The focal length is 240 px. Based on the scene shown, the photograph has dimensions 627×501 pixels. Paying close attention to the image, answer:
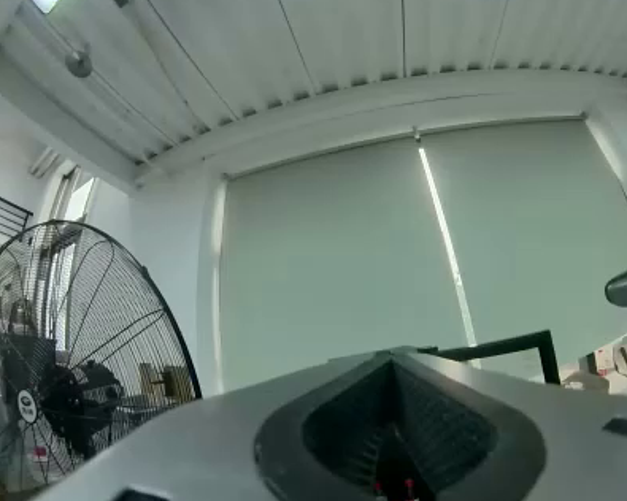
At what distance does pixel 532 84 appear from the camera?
1.248m

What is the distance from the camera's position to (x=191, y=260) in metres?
2.015

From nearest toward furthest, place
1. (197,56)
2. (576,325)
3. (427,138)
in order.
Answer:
1. (576,325)
2. (197,56)
3. (427,138)

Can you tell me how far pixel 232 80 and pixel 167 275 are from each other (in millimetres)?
1698

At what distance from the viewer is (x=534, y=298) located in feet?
3.945

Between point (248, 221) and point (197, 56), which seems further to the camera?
point (248, 221)

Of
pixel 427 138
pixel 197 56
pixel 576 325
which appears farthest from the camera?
pixel 427 138

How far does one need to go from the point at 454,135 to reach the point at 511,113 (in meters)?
0.662

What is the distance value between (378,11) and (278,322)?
2.354m

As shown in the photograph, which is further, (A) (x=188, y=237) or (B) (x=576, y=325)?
(A) (x=188, y=237)

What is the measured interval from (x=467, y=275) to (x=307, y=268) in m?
1.198

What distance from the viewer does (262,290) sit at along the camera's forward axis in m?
1.966

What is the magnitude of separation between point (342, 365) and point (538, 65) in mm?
2873

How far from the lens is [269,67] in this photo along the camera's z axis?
5.387 ft

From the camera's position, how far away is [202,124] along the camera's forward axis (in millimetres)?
2209

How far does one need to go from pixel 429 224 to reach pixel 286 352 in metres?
1.439

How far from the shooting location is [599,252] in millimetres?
1026

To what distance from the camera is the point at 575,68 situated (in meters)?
1.029

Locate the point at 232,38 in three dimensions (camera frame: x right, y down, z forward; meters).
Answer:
(-0.685, -1.465, 1.396)

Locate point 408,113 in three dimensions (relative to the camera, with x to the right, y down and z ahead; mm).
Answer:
(767, -1209, 1763)

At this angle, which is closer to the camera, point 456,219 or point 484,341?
point 484,341

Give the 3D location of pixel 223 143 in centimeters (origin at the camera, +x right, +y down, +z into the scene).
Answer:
(-89.6, -98.5, 219.9)

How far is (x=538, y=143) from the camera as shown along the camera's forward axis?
4.677ft
